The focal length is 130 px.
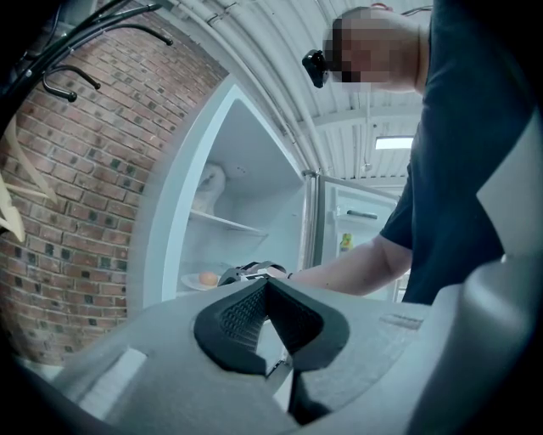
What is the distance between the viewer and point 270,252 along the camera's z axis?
21.15 inches

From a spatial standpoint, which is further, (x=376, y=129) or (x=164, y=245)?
(x=376, y=129)

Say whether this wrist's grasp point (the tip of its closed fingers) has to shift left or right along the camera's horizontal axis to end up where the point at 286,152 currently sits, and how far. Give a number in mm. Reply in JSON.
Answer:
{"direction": "right", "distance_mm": 41}

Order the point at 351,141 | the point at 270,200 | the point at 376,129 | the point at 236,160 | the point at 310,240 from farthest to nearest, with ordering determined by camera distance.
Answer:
1. the point at 351,141
2. the point at 376,129
3. the point at 270,200
4. the point at 310,240
5. the point at 236,160

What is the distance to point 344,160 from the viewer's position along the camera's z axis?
2.293 meters

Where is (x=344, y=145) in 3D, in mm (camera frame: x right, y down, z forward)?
(1326, -1268, 1941)

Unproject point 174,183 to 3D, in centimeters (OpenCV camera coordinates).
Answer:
(-11.0, -3.8, 12.4)

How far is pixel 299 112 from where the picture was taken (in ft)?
4.402

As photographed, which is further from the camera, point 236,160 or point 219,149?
point 236,160

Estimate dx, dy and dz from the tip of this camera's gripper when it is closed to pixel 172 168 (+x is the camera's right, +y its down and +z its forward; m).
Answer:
(-0.121, -0.108, 0.012)

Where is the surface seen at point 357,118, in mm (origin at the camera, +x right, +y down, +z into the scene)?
(1105, -1249, 1209)

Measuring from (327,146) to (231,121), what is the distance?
2356 mm

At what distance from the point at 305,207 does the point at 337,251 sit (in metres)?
0.211

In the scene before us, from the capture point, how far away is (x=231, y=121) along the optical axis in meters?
0.257

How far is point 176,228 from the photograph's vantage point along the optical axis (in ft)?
0.415

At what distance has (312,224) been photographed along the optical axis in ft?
1.574

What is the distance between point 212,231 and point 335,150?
8.178ft

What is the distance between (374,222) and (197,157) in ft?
1.953

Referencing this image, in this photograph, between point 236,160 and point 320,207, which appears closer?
point 236,160

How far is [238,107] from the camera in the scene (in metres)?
0.221

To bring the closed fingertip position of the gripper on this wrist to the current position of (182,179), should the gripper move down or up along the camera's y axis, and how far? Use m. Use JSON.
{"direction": "up", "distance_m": 0.097}

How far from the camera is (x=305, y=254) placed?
460 millimetres

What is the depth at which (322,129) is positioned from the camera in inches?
60.32

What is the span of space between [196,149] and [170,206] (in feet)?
0.262

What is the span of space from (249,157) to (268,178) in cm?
14.0

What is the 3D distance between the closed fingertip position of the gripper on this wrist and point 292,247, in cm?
40.0

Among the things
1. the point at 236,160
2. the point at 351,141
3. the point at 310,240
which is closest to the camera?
the point at 236,160
